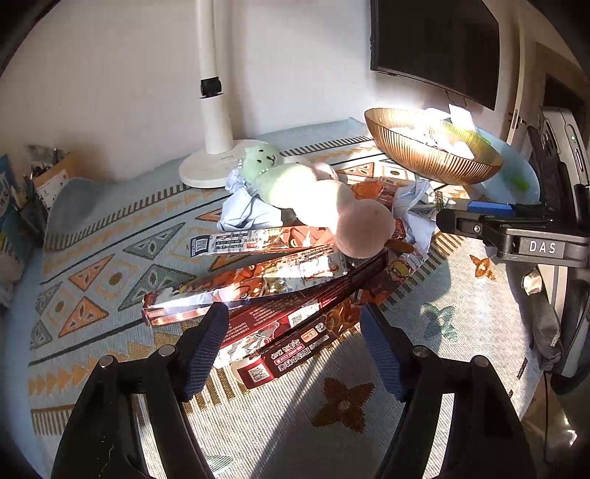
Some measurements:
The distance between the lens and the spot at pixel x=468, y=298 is 15.6 centimetres.
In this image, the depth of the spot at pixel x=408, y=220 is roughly 17.3 centimetres.
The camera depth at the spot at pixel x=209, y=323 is 9.0 centimetres.
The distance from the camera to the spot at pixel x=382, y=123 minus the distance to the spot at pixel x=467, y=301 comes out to 23.3 centimetres.
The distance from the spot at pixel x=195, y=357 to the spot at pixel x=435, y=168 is 32.2 centimetres.
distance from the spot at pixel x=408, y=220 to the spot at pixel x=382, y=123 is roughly 32.5 centimetres
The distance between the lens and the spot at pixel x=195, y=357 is 7.0 centimetres.
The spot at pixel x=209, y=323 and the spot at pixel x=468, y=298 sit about 20.7 centimetres from each other.
